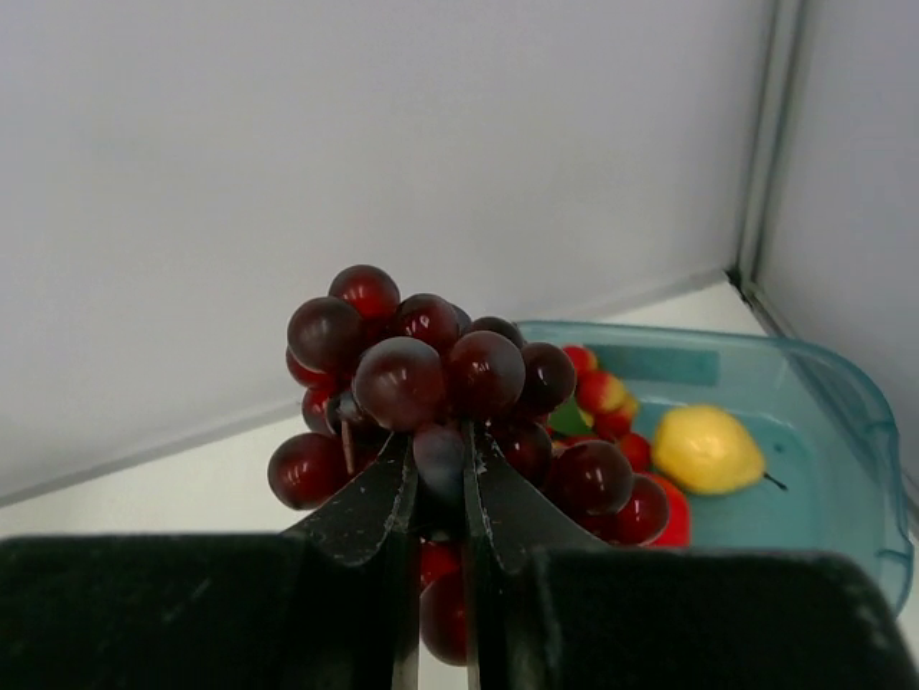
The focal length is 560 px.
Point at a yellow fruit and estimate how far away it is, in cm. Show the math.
Position in the image: (704, 449)
Opposite edges: (652, 449), (758, 449)
Apparent span = 758 − 652 = 106 px
Actual span ≈ 8.3 cm
Depth = focal length × actual span ÷ apparent span = 560 × 8.3 ÷ 106 = 43.8 cm
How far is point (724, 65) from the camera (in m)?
0.49
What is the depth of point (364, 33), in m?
0.42
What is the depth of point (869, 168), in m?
0.42
